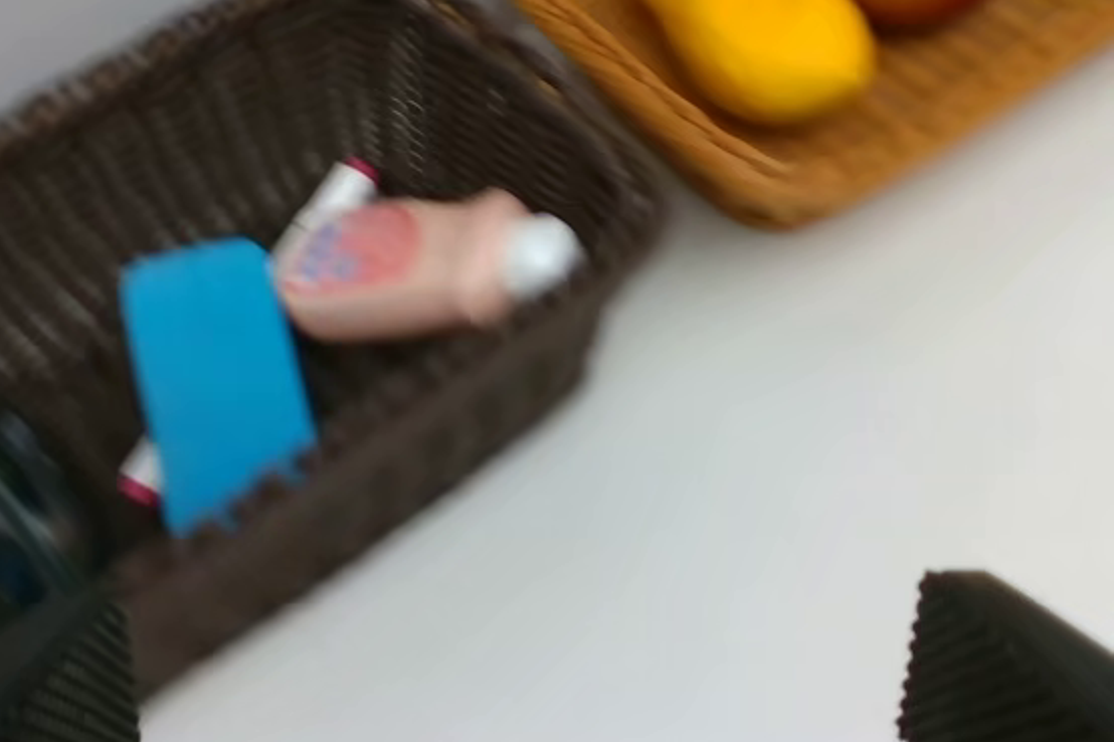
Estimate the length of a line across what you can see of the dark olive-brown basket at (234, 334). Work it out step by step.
Physical span ≈ 18.7 cm
Edge pixels: (70, 82), (370, 542)
Span in pixels = √((370 − 70)² + (542 − 82)²) = 549 px
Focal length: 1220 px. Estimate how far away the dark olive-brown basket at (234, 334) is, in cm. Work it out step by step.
Depth = focal length × physical span ÷ span in pixels = 1220 × 18.7 ÷ 549 = 41.6 cm
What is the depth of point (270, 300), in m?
0.41
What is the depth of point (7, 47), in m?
0.44
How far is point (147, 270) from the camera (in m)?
0.42
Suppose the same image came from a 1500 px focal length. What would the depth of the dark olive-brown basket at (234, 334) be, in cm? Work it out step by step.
Depth = focal length × physical span ÷ span in pixels = 1500 × 18.7 ÷ 549 = 51.1 cm
